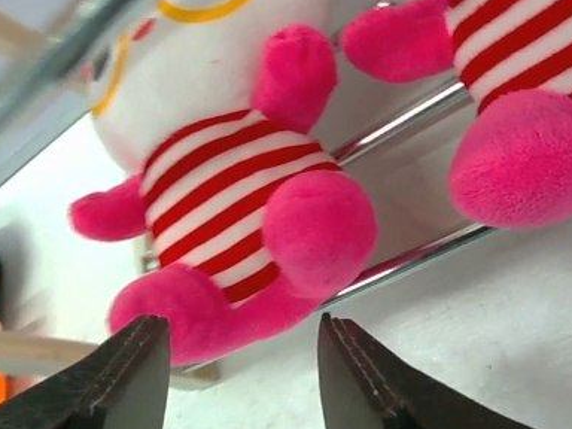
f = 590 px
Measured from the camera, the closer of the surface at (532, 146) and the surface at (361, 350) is the surface at (361, 350).
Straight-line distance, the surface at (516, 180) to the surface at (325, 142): 15.3 cm.
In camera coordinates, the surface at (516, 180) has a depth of 15.4 cm.
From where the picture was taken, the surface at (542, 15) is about 16.7 cm away.
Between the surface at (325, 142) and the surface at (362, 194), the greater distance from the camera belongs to the surface at (325, 142).
